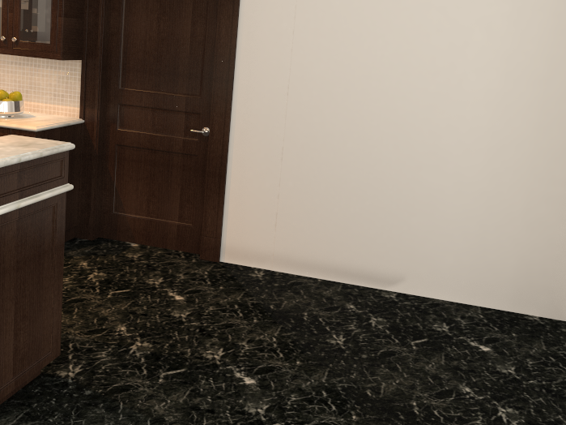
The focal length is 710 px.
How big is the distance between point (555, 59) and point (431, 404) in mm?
2254

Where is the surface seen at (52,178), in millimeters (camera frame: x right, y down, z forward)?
(-989, -144, 3035)

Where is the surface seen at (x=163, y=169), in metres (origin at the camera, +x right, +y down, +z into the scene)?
(-0.88, -0.31, 5.24)

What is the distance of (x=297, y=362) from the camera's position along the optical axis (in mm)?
3734

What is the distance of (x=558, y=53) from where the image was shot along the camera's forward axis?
4.34 meters

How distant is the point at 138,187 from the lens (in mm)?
5317

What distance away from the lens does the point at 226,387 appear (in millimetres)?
3404

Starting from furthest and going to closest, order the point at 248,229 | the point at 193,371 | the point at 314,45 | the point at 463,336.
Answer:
the point at 248,229, the point at 314,45, the point at 463,336, the point at 193,371

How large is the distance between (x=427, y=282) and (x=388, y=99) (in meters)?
1.25

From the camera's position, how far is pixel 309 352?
152 inches

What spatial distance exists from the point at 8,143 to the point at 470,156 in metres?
2.87

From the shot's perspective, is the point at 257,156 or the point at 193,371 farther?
the point at 257,156

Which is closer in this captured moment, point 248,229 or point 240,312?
point 240,312

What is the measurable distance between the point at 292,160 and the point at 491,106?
134cm

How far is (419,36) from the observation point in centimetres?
451

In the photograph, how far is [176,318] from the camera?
4.12m

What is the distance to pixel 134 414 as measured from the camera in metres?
3.09

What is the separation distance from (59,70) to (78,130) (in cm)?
47

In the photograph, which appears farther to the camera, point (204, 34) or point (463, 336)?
point (204, 34)

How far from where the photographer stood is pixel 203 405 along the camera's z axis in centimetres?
322

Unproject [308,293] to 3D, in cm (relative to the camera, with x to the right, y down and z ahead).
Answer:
(17, 52, 473)

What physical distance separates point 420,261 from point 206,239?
1510 mm

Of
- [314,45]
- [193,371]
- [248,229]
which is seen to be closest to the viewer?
[193,371]
